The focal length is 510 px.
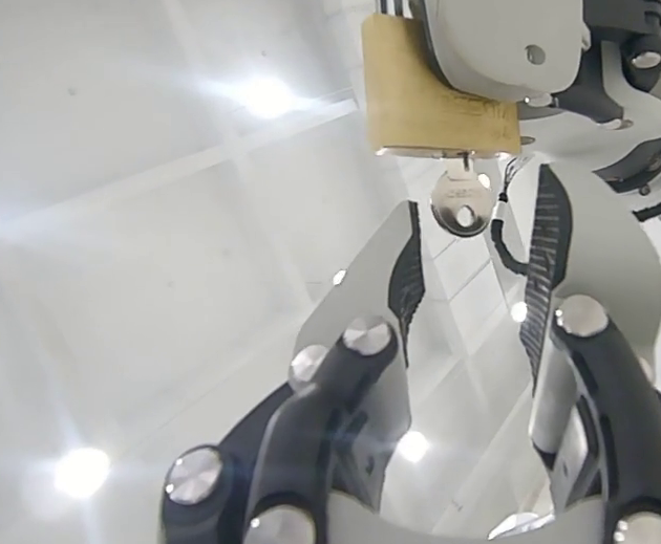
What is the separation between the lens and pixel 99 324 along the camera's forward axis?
3352 mm

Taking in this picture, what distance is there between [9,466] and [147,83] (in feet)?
7.511

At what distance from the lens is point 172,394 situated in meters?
3.602

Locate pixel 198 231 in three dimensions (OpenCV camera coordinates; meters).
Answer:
(-0.843, -0.291, 3.585)

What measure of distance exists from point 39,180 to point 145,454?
5.704ft

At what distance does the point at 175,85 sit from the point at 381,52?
365.6cm

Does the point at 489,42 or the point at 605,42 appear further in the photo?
the point at 605,42

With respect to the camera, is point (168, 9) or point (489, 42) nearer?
point (489, 42)

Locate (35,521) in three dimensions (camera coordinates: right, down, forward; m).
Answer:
(-1.555, 1.323, 3.109)

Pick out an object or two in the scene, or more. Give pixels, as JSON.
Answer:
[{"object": "key", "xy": [461, 204]}]

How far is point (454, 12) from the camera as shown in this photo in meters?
0.098

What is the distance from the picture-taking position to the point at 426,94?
11.1 cm

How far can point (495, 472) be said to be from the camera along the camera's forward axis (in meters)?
4.684

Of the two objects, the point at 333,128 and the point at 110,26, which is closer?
the point at 110,26

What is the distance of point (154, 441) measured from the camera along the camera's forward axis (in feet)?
11.476

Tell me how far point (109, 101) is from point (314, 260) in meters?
1.752

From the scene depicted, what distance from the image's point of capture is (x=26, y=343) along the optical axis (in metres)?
3.014

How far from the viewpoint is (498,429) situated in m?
4.698
